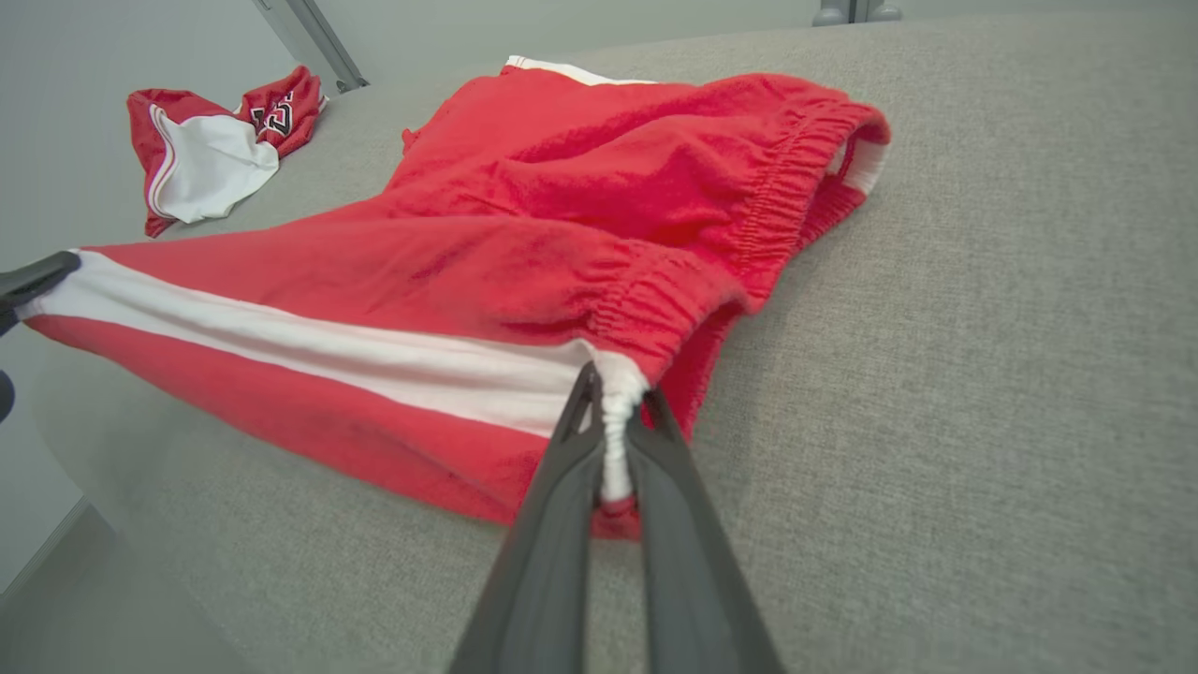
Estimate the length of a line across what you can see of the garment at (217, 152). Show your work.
True size ~ 15.6 cm
Edge pixels: (141, 164), (309, 139)
Apparent size = sqrt((309 - 141)**2 + (164 - 139)**2) = 170 px
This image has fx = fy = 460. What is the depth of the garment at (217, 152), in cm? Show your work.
Depth = focal length * true size / apparent size = 460 * 15.6 / 170 = 42.2 cm
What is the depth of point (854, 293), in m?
0.169
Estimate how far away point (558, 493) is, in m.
0.069
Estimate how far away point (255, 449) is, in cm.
23.1
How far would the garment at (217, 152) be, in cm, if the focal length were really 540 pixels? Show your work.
Depth = focal length * true size / apparent size = 540 * 15.6 / 170 = 49.6 cm
